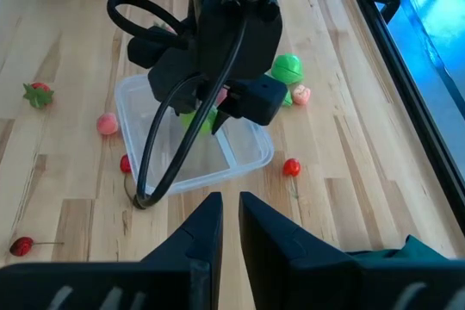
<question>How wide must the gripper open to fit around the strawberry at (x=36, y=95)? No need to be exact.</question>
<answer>around 40 millimetres</answer>
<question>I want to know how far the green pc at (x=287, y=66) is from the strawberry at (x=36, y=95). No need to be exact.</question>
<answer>around 385 millimetres</answer>
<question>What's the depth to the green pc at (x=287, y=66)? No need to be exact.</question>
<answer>around 454 millimetres</answer>
